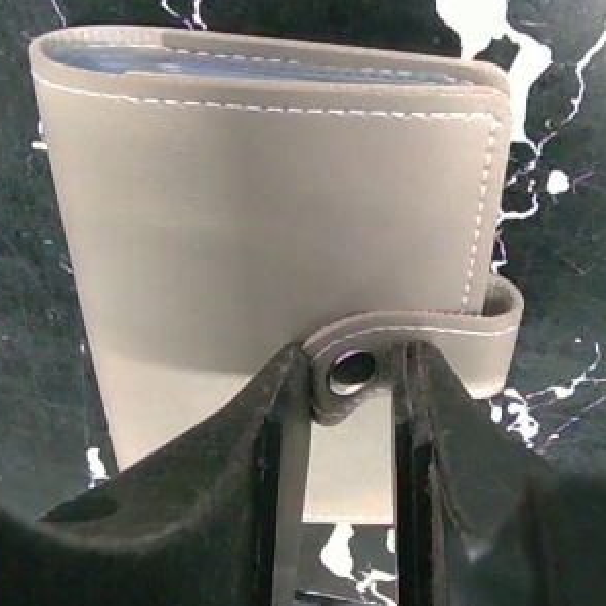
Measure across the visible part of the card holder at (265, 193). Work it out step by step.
Physical size ≈ 7.5 cm
Edge pixels: (74, 274), (490, 274)
Size in the image = 490 - 74 = 416 px
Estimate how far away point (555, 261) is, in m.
0.153
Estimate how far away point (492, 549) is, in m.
0.044
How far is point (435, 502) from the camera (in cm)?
7.6
